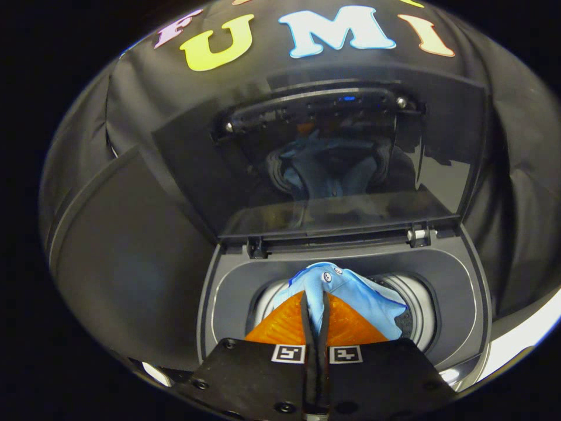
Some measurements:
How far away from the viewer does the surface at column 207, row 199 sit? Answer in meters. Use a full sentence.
The camera is separated from the surface at column 207, row 199 by 0.28 meters.
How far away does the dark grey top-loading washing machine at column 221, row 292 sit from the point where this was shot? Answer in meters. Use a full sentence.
The camera sees the dark grey top-loading washing machine at column 221, row 292 at a depth of 0.26 meters.
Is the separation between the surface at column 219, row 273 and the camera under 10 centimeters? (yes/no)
No.
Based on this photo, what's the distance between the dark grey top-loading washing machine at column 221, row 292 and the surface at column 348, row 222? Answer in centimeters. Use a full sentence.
The real-world distance between the dark grey top-loading washing machine at column 221, row 292 and the surface at column 348, row 222 is approximately 23 centimeters.
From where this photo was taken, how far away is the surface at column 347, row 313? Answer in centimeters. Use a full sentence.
Relative to the camera, the surface at column 347, row 313 sits at a depth of 9 centimeters.
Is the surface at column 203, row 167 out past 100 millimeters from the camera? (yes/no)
Yes.
